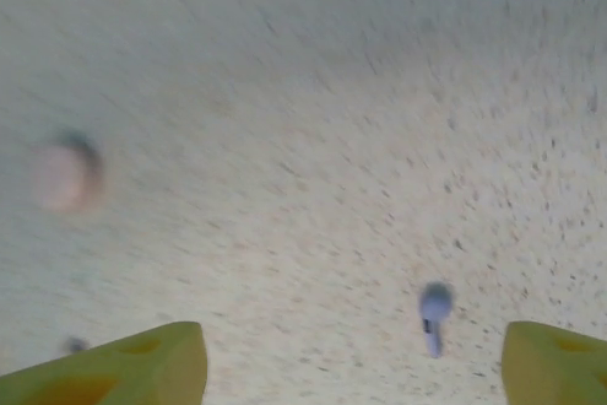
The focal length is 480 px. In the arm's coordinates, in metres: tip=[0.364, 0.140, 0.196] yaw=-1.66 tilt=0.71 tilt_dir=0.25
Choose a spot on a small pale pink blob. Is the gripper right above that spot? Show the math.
Small pale pink blob: pixel (65, 169)
Going straight down, the gripper lands at: (440, 294)
Error right in the image ~ -0.242 m
Error up in the image ~ 0.079 m
Image right, in the arm's axes = (cos(yaw), sin(yaw)) = (cos(-1.66), sin(-1.66)) = (-0.089, -0.996)
Image up, in the arm's axes = (-sin(yaw), cos(yaw)) = (0.996, -0.089)
Move = error right * image right + error up * image up = -0.242 * (-0.089, -0.996) + 0.079 * (0.996, -0.089) = (0.100, 0.234) m
New position = tip + move = (0.364, 0.140) + (0.100, 0.234) = (0.464, 0.374) m
Length of the move = sqrt(0.100**2 + 0.234**2) = 0.254 m
Lined up (within 0.02 m)? 0.254 >= 0.02, so no
